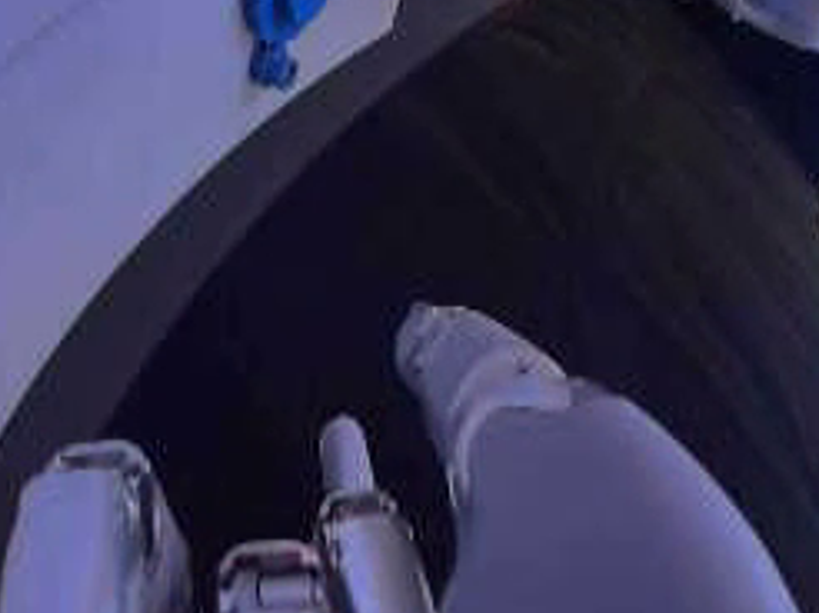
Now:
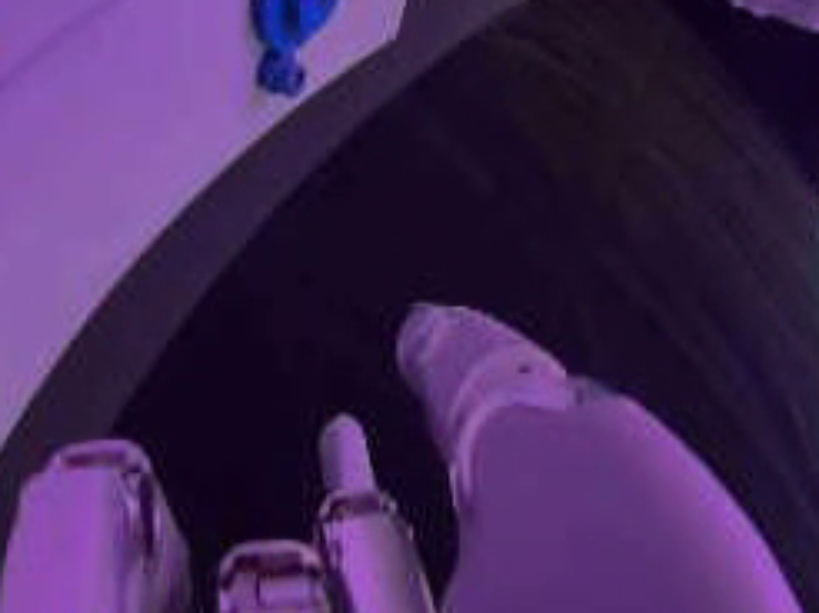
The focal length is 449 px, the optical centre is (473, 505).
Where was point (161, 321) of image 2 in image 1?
[154, 317]
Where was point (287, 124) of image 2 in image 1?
[280, 118]
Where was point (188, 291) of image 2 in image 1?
[181, 287]
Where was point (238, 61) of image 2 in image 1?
[229, 55]
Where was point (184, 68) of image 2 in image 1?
[176, 61]
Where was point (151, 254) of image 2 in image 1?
[144, 250]
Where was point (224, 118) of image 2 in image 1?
[216, 112]
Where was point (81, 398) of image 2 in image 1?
[74, 394]
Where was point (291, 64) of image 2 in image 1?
[283, 58]
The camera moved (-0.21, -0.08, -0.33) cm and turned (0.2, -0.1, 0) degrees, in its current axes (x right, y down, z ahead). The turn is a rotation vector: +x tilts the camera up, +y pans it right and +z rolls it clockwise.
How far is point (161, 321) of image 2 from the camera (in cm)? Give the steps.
Match in image 1: (154, 317)
Lens distortion: too large to triangulate
Estimated depth ≈ 24.0 cm
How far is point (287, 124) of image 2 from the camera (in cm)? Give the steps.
Match in image 1: (280, 118)
Lens distortion: too large to triangulate
Estimated depth ≈ 25.3 cm
